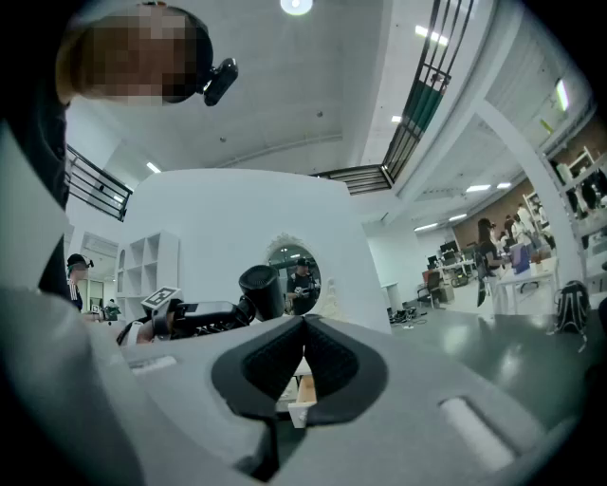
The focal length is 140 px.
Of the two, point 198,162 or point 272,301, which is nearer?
point 272,301

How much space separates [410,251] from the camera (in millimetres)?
3900

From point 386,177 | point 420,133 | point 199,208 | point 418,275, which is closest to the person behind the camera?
point 199,208

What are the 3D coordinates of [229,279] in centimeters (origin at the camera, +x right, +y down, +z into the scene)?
(-64.5, 31.4, 113.2)

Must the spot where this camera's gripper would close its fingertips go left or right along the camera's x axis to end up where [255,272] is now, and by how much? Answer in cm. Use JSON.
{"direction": "left", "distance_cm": 8.9}

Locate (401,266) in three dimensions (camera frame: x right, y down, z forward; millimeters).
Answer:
(2902, 693, 3777)

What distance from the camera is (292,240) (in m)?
1.164

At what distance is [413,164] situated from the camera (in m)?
2.086

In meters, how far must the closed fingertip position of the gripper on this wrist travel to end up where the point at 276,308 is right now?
0.190

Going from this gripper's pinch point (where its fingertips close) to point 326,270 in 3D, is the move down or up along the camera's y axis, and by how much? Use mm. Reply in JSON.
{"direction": "down", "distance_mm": 158}

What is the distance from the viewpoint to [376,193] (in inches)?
119.70

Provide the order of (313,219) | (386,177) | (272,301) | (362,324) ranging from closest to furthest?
(272,301), (362,324), (313,219), (386,177)

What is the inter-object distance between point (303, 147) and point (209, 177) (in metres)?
4.224

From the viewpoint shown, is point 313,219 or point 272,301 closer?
point 272,301

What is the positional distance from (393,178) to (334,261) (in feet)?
11.222

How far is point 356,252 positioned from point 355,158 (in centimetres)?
540.2

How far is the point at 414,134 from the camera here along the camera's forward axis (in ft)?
6.324

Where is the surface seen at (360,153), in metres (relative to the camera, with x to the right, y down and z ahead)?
(2.037, -3.265, 4.495)

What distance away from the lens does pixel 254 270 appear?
274mm

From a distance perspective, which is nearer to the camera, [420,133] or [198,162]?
[420,133]

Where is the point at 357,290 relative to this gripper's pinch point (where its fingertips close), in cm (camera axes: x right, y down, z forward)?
(41.4, 31.9, 93.8)

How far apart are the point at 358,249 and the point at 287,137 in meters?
4.898

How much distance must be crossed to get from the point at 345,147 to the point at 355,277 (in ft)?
18.455

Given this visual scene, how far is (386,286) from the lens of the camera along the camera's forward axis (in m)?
3.310

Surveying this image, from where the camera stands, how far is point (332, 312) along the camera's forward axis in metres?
0.989

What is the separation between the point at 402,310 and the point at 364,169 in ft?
12.060

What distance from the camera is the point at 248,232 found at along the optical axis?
1.256 m
